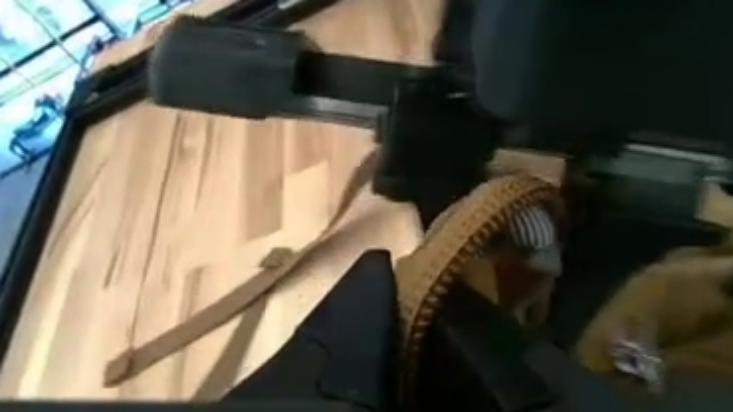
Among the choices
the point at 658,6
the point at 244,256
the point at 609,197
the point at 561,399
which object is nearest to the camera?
the point at 561,399

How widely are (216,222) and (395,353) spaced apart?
460 mm

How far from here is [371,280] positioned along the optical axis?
0.093 meters

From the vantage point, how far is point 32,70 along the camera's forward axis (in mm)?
3361

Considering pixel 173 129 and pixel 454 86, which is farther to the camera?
pixel 173 129

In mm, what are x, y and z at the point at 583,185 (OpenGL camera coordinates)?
(50, 5, -152)

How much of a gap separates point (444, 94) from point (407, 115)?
11 millimetres

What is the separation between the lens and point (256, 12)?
0.717 m

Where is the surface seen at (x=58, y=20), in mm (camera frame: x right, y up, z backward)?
(-1627, 976, -3248)

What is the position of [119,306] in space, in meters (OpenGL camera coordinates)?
(-0.205, -0.083, -0.523)

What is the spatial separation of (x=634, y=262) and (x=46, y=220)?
64.5 cm

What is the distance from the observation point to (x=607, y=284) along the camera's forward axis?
6.47 inches

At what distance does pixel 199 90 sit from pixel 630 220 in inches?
4.18

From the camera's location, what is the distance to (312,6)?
67.6cm

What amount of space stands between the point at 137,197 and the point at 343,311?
57.7 centimetres

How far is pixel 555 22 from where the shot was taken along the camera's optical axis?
0.101 meters

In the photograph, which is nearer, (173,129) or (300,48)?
(300,48)

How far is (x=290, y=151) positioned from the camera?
1.796 feet

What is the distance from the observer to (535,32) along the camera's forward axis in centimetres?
10.3

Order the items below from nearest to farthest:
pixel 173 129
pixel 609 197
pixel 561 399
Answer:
pixel 561 399 < pixel 609 197 < pixel 173 129

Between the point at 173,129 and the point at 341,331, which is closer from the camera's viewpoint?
the point at 341,331

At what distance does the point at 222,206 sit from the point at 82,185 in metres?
0.234

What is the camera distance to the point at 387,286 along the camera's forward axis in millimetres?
92
